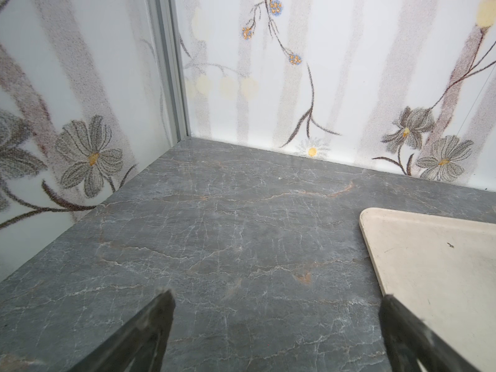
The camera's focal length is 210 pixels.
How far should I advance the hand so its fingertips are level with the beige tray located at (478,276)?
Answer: Around 10.4 centimeters to go.
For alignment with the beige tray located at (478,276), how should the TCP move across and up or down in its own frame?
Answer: Shift 23.3 centimeters right and 10.8 centimeters down.
